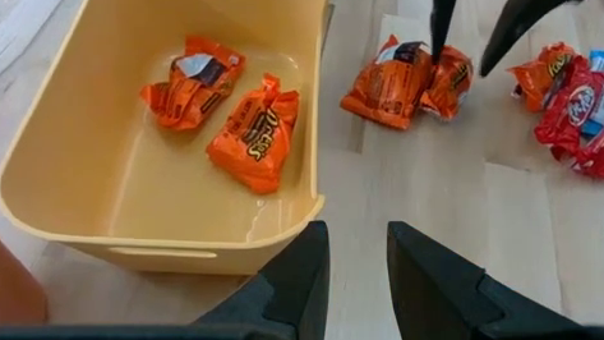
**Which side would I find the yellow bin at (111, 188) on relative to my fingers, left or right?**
left

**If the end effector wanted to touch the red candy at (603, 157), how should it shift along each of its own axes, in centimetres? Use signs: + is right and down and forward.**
18.1, 3.4, 16.9

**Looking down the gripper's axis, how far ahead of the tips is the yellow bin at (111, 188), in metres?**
0.139

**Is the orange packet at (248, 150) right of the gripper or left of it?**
left

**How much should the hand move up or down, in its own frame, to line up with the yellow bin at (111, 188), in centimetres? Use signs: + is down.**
4.5

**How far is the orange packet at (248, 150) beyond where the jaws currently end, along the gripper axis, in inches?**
5.8

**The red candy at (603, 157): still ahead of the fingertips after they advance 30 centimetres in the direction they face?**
No

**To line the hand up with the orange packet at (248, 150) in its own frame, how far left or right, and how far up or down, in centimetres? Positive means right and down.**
-5.6, 2.3

